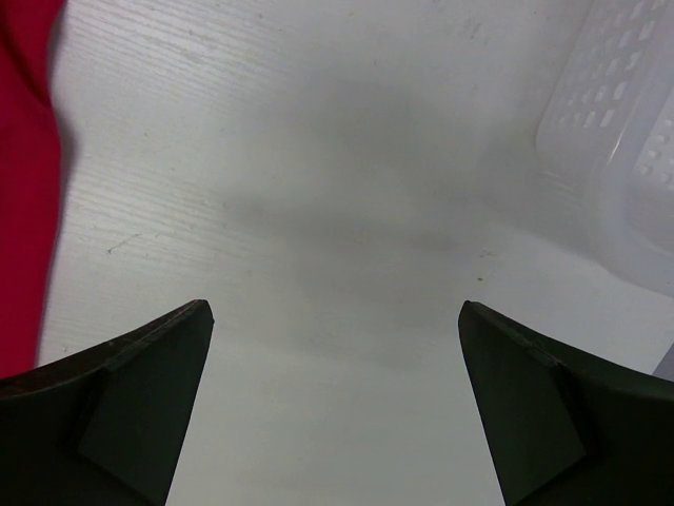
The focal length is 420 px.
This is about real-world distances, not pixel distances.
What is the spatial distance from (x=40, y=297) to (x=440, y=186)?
0.750 feet

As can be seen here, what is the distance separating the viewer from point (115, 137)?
203mm

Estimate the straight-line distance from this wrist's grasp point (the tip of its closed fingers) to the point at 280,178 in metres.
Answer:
0.097

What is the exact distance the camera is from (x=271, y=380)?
264 millimetres

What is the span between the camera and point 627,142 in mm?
133

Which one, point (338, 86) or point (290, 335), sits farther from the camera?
point (290, 335)

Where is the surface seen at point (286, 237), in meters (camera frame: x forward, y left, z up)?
(0.233, 0.026, 0.008)

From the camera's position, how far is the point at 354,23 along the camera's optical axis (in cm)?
20.0

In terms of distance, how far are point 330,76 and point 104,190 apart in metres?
0.128

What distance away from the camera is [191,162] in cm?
21.2

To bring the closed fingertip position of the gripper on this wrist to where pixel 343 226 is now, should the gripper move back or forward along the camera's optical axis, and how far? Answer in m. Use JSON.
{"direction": "forward", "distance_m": 0.086}

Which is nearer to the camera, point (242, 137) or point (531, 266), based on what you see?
point (242, 137)

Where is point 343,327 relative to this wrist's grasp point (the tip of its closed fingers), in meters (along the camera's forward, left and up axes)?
(0.109, -0.007, -0.026)

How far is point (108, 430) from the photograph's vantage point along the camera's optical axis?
0.276 feet

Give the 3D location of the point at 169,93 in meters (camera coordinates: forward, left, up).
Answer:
(0.199, 0.079, 0.076)

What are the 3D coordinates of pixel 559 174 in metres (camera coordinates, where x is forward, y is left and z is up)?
(0.241, -0.133, 0.045)

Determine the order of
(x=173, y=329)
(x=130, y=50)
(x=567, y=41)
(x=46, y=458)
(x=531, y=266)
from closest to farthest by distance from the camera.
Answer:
(x=46, y=458) < (x=173, y=329) < (x=130, y=50) < (x=567, y=41) < (x=531, y=266)

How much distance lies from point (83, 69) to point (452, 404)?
29.6 cm

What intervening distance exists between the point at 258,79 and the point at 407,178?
9.3 centimetres

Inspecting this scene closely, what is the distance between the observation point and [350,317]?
0.840 ft

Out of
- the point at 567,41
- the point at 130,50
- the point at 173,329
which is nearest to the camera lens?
the point at 173,329

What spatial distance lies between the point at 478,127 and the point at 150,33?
0.562 ft

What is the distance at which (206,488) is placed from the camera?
288mm

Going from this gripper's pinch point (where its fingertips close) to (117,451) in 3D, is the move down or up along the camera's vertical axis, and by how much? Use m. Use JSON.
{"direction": "down", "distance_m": 0.022}

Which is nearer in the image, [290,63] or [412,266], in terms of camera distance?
[290,63]

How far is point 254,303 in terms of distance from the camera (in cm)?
24.4

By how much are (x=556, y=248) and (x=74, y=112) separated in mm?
280
